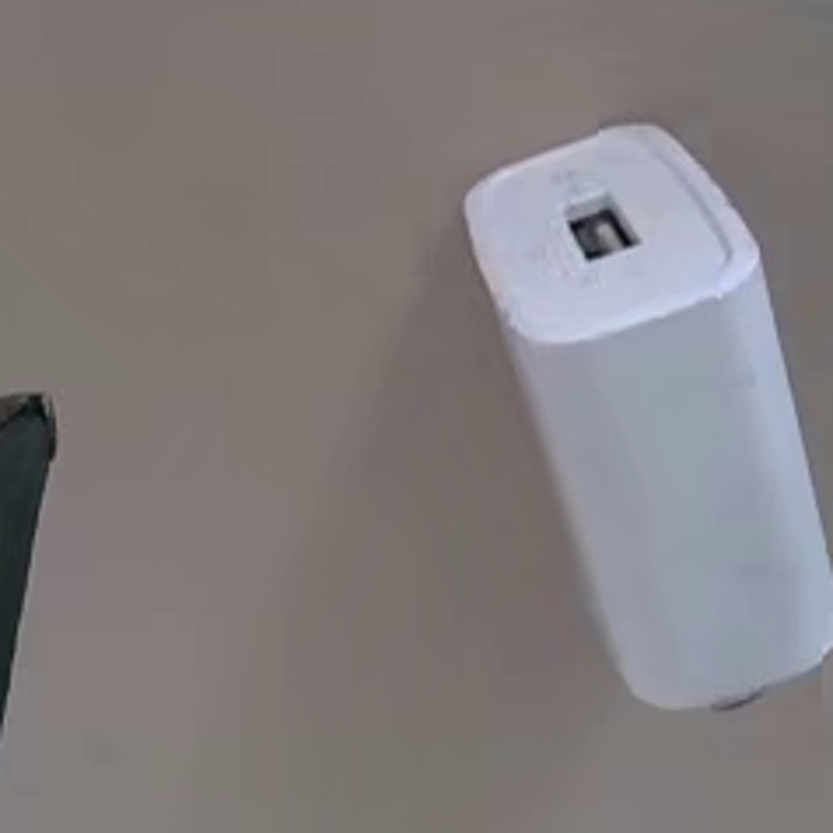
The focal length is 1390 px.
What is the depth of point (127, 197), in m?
0.15
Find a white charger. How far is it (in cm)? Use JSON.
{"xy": [659, 414], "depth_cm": 12.0}
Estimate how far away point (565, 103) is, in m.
0.15
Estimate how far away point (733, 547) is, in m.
0.13
